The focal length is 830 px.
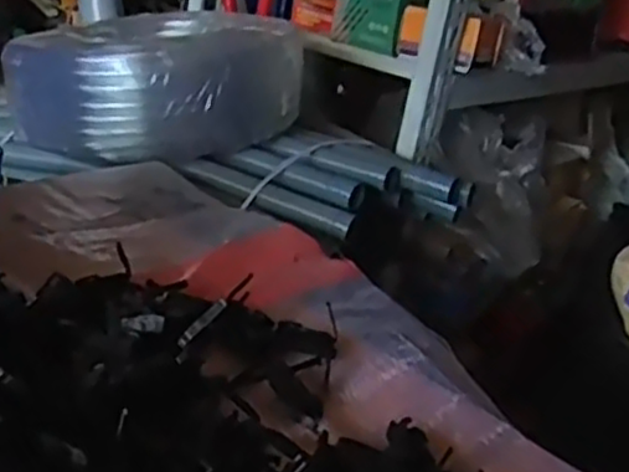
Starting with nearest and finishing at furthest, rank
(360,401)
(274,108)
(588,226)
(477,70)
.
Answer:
(360,401) < (274,108) < (477,70) < (588,226)

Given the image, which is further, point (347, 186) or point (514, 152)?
point (514, 152)

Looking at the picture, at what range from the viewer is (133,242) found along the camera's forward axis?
2.466ft

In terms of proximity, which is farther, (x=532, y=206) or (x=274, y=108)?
(x=532, y=206)

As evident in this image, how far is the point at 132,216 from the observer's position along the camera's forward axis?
782mm

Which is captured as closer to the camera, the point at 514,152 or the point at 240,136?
the point at 240,136

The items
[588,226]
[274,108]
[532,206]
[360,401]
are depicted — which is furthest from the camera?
[588,226]

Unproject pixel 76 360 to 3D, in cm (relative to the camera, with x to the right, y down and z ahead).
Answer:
(-14.8, 7.8, 50.8)

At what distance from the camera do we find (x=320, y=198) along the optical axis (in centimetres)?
89.8

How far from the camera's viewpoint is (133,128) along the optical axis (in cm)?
95.6

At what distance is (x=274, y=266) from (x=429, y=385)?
0.192 m

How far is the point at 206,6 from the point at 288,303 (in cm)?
79.5

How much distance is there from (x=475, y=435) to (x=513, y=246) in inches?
30.53

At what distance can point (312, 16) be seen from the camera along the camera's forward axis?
4.253ft

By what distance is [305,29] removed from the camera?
1.277 metres

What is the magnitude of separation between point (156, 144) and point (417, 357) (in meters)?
0.463

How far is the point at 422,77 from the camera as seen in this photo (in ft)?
3.624

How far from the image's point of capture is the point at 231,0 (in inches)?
50.17

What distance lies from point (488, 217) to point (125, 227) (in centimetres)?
69.1

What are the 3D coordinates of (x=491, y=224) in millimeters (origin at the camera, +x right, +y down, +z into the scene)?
(274, -18, 1299)

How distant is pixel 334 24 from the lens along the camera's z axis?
1234 mm

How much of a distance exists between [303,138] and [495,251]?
44.1 cm

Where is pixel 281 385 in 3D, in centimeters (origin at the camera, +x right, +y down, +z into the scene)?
(-2.3, 10.2, 56.5)
